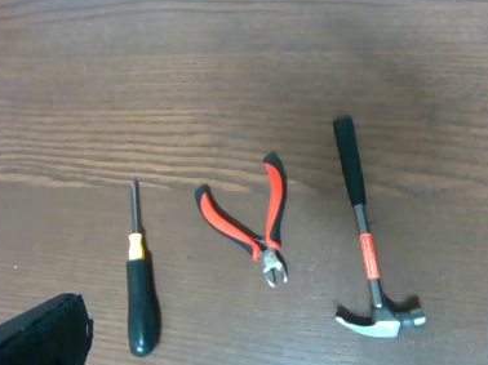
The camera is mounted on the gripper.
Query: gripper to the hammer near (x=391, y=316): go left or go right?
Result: Right.
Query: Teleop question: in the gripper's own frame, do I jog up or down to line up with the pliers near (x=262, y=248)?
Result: Down.
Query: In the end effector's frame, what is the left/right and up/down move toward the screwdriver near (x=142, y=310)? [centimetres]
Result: 12.3 centimetres left and 17.9 centimetres down.
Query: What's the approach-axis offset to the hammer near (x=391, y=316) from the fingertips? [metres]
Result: 0.162 metres.
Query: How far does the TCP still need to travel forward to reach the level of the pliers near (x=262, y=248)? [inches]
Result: 8.5 inches.
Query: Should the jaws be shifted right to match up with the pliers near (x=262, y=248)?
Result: No.
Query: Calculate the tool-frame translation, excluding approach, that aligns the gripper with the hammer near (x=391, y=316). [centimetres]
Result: 7.4 centimetres right and 16.1 centimetres down.
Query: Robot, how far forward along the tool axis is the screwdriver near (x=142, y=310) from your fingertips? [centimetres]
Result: 18.7 centimetres.
